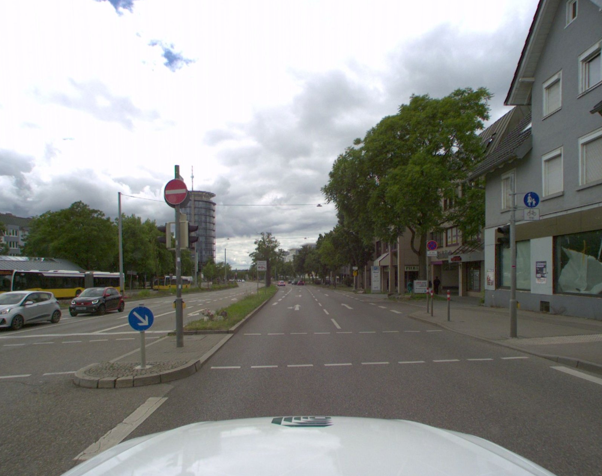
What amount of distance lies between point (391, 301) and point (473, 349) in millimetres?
18400

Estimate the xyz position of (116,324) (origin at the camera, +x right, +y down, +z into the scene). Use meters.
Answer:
(-7.57, 3.53, 14.56)

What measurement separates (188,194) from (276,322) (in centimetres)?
662

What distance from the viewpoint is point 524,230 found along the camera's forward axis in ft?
50.0

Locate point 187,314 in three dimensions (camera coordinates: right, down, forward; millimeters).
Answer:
(-5943, 3961, 18635)

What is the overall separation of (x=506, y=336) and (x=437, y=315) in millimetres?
4976

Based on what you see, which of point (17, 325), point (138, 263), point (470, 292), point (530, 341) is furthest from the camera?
point (138, 263)

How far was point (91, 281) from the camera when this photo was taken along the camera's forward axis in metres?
42.0

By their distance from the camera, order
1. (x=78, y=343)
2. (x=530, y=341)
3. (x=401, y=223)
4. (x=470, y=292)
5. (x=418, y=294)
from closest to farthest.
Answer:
(x=530, y=341), (x=78, y=343), (x=401, y=223), (x=418, y=294), (x=470, y=292)

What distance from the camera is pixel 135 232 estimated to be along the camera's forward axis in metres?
73.5

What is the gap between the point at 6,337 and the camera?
11.3 m

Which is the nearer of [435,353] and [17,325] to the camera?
[435,353]

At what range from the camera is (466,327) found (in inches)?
431

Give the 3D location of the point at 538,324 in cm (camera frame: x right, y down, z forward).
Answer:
(706, 255, 1072)

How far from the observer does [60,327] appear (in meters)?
14.1

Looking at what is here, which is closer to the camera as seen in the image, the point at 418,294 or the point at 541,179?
the point at 541,179

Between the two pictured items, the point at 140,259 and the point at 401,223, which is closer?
the point at 401,223

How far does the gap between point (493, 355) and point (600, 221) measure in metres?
7.58

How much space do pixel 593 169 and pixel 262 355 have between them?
1213 cm

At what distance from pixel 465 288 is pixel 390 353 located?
25873mm

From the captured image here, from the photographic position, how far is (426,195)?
22.3 meters

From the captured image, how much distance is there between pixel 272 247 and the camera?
7047 cm

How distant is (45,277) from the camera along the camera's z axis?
3500 centimetres
